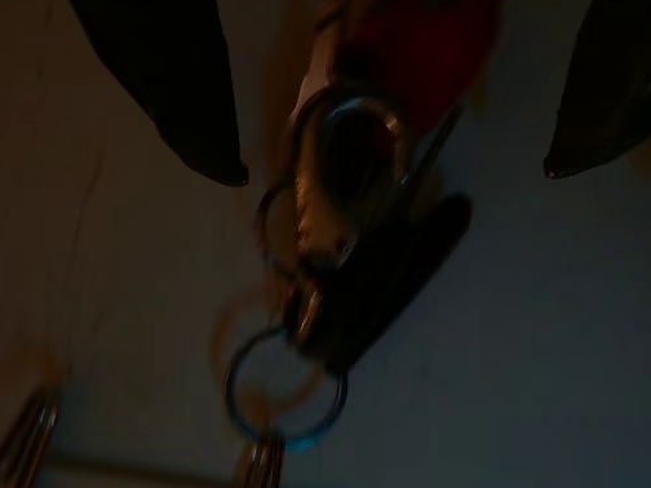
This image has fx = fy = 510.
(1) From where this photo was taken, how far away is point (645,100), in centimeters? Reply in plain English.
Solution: The depth of point (645,100) is 7.2 cm.
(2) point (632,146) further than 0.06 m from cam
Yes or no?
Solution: Yes
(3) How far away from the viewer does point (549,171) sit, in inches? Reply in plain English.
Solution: From the viewpoint of this photo, point (549,171) is 3.9 in away.
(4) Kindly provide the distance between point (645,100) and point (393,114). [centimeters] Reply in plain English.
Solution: Measured in 3D, the distance from point (645,100) to point (393,114) is 3.8 cm.
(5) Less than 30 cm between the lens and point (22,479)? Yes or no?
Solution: Yes
